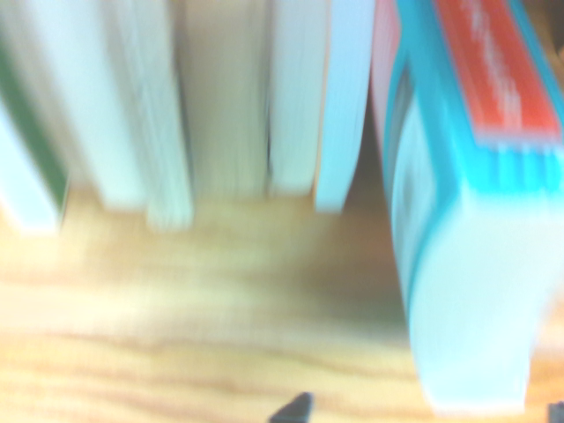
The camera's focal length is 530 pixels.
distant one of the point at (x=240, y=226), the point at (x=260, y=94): The point at (x=240, y=226)
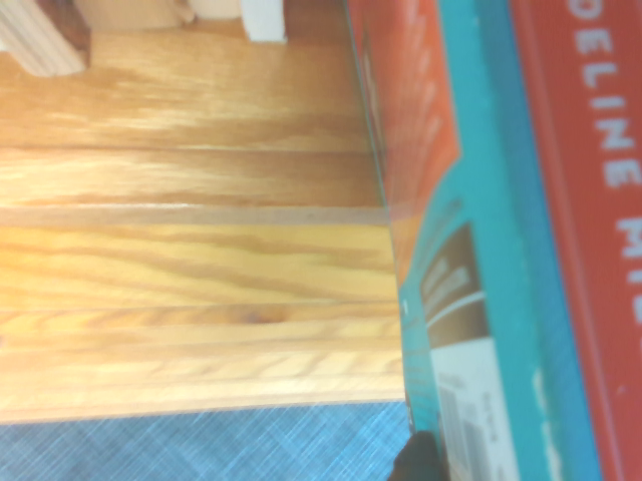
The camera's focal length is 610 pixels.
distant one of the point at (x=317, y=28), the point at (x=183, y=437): The point at (x=183, y=437)
